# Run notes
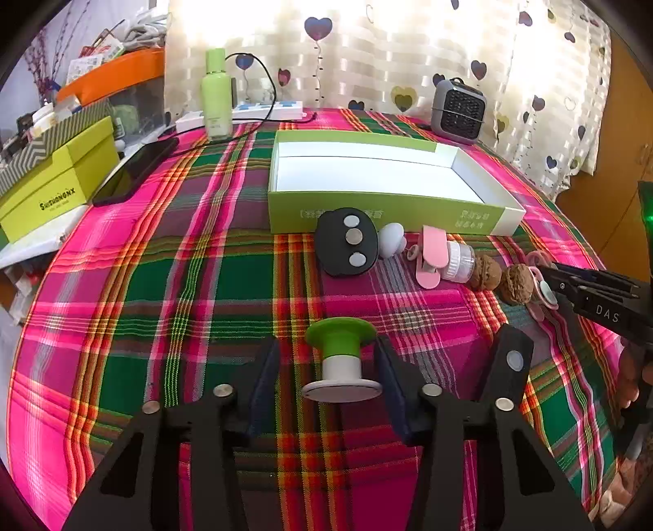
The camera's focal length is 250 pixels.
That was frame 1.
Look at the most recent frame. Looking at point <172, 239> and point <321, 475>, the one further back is point <172, 239>.
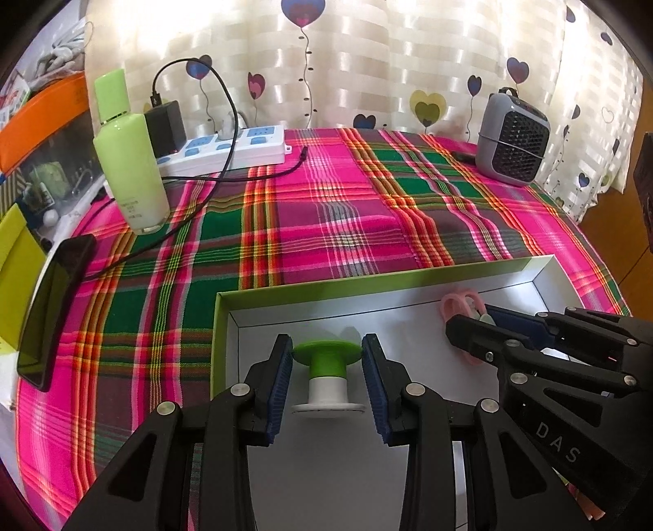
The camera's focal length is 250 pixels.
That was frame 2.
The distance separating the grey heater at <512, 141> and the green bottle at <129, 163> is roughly 0.424 meters.
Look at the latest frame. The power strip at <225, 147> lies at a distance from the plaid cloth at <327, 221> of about 0.161 meters.
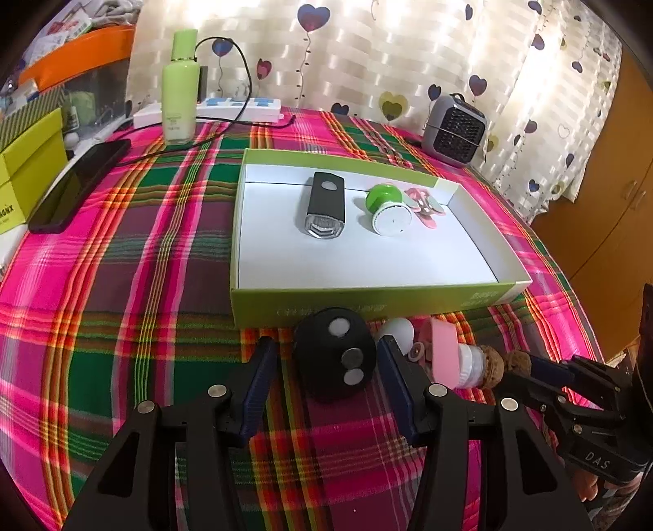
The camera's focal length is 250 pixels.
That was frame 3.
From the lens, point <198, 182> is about 0.197 meters away.
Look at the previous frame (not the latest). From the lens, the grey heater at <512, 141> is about 0.229 meters away.
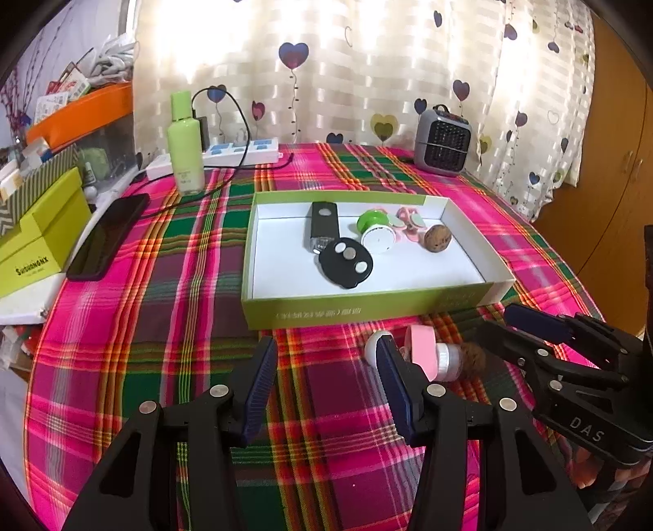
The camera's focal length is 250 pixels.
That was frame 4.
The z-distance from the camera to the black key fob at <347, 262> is 0.208 meters.
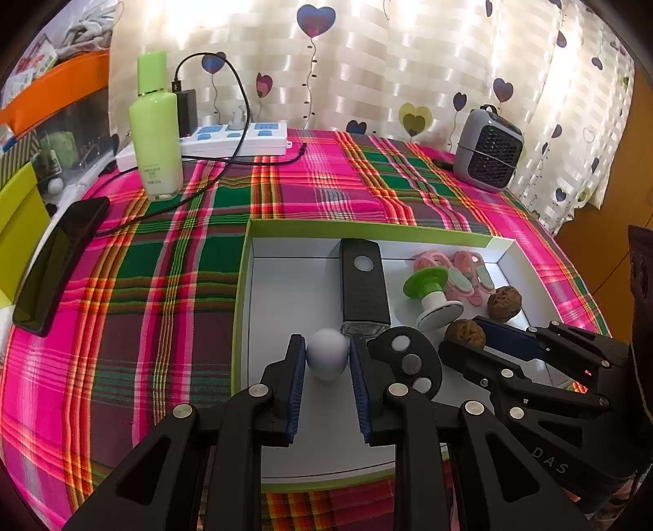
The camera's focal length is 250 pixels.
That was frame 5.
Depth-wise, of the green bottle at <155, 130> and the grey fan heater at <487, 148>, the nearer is the green bottle.
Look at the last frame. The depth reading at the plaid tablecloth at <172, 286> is 0.150 meters.
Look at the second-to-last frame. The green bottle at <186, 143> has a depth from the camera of 0.257 meters.
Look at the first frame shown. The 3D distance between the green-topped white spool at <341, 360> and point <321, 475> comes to 0.055 meters.
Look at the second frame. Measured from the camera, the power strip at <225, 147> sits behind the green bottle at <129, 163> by 0.105 meters.
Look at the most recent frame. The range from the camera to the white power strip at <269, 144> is 0.280 meters.
